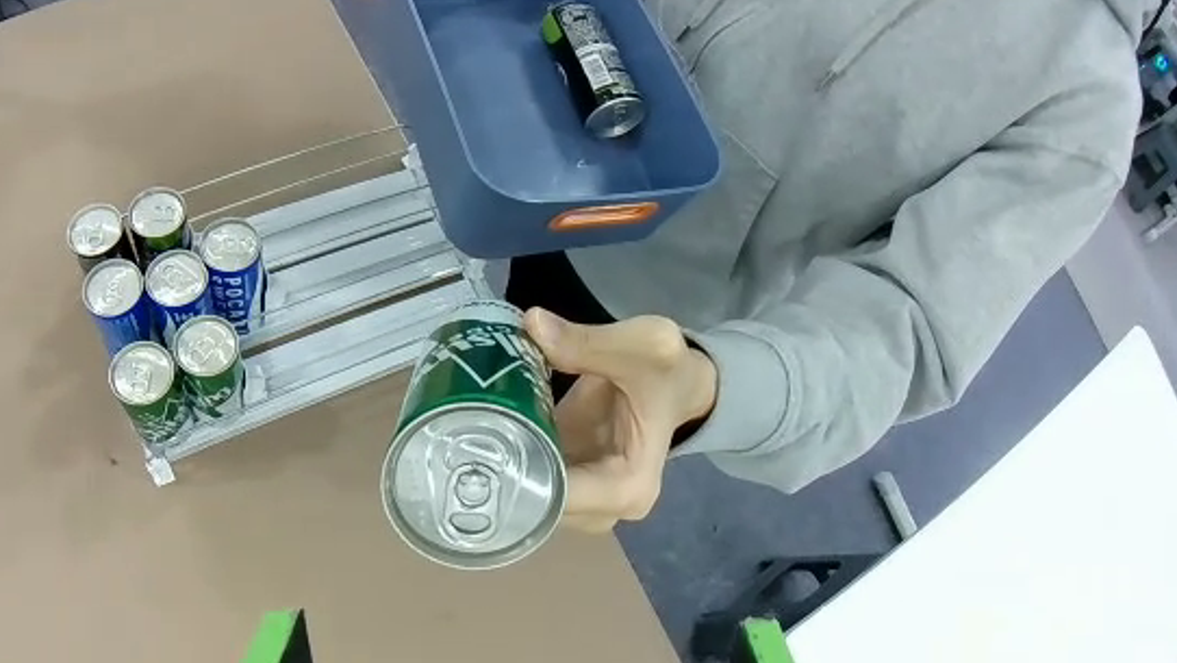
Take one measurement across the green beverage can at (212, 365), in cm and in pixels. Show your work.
True span ~ 4.6 cm
Edges: (185, 375), (241, 355)
Span in pixels = sqrt((241 - 185)**2 + (375 - 355)**2) = 59 px
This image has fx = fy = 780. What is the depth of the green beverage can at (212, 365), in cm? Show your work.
Distance from the camera = focal length * true span / span in pixels = 780 * 4.6 / 59 = 60.8 cm
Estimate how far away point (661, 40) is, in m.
0.560
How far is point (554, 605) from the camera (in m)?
0.721
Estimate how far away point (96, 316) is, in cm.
56.0
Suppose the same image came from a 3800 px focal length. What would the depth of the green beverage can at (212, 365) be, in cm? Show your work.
Distance from the camera = focal length * true span / span in pixels = 3800 * 4.6 / 59 = 296.3 cm
